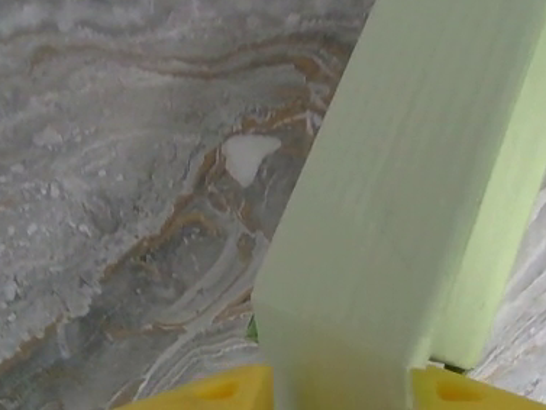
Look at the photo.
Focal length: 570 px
In this image, the depth of the paper box located at [436, 154] is roughly 90mm.
In this image, the depth of the surface at [194, 225] is roughly 210mm.
In this image, the depth of the surface at [519, 52] is roughly 90mm.
In this image, the depth of the surface at [338, 125] is roughly 97mm.
In this image, the depth of the surface at [368, 296] is roughly 88mm.
In this image, the depth of the surface at [326, 358] is roughly 91mm.
The surface at [236, 193] appears at a camera distance of 211mm.
The camera is separated from the surface at [174, 168] by 215mm.
